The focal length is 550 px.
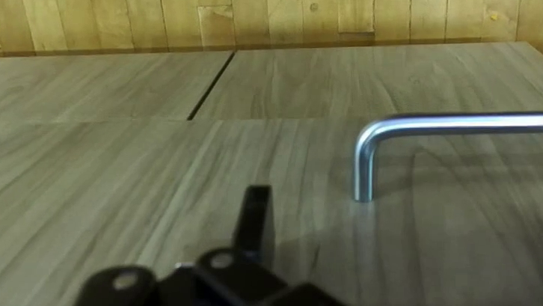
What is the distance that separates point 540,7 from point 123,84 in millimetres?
644

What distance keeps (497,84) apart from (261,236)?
56.0 centimetres

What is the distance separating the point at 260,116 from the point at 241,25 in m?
0.36

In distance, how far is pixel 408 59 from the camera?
734 millimetres

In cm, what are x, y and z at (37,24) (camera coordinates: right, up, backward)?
(-38.8, 21.5, -94.4)

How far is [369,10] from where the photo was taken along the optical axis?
0.87 m

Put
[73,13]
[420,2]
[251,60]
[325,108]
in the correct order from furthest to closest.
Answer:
[73,13] → [420,2] → [251,60] → [325,108]

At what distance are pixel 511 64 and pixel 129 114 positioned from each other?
47.7 centimetres

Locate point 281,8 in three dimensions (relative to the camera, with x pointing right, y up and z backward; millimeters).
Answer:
(17, 235, -884)

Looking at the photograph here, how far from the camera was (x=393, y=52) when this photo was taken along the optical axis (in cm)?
77.3

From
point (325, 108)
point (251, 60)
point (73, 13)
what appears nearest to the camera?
point (325, 108)

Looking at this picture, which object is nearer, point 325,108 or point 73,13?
point 325,108

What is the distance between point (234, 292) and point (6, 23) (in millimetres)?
984

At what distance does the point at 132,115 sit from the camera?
2.008ft

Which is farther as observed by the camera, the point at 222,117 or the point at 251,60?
the point at 251,60

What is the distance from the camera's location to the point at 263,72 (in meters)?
0.72

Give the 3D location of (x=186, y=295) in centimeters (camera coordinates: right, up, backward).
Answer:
(-1.7, -2.9, -11.3)

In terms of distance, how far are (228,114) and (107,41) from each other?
441 millimetres

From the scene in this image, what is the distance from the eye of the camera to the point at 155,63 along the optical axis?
31.04 inches

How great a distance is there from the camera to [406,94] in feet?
1.97

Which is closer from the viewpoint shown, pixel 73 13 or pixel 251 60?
pixel 251 60

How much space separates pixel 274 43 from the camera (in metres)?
0.91

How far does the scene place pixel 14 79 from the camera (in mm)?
762
